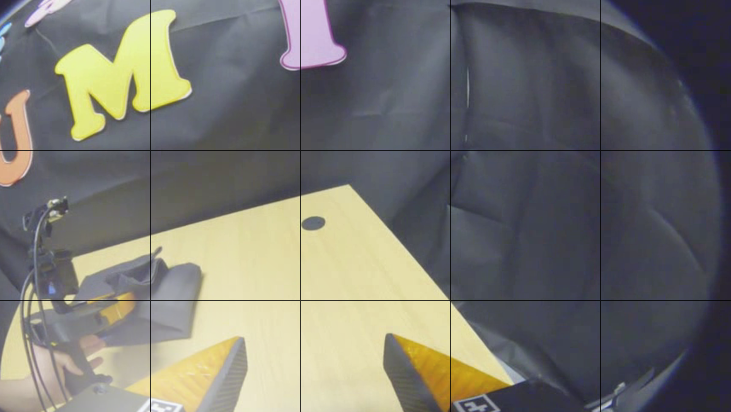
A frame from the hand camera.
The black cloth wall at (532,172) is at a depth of 69.3 centimeters.
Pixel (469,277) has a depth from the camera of 104.0 centimeters.
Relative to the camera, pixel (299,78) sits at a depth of 56.9 centimeters.
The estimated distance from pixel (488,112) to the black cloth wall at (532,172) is 23.3 centimeters.
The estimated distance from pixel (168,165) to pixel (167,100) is 18.4 centimeters.
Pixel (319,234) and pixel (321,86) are 39.9 centimeters apart.
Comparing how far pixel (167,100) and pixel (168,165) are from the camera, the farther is pixel (168,165).
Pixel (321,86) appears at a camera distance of 60.5 centimeters.
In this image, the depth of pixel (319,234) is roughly 56.5 centimeters.
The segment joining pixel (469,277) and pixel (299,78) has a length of 99.4 centimeters.
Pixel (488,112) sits 72.3 centimeters from the camera.
